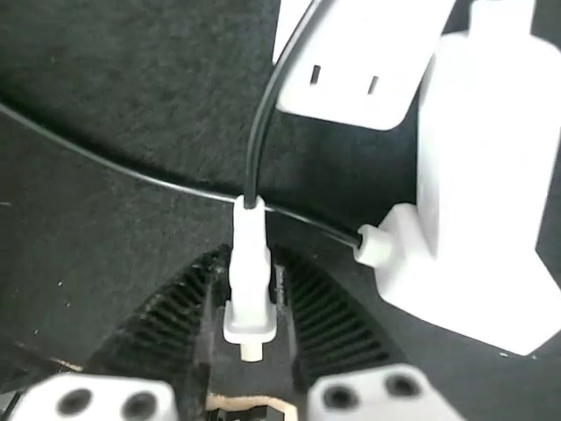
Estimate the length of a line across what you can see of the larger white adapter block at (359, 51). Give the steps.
True size ≈ 2.5 cm
Edge pixels: (314, 32), (420, 78)
Size in pixels = √((420 - 314)² + (78 - 32)²) = 116 px
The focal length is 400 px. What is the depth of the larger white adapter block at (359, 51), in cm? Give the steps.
Distance = focal length × true size / size in pixels = 400 × 2.5 / 116 = 8.6 cm
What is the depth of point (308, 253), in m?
0.135
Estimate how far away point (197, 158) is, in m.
0.116
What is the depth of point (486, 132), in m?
0.078
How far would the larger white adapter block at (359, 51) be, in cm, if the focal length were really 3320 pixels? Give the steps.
Distance = focal length × true size / size in pixels = 3320 × 2.5 / 116 = 71.6 cm
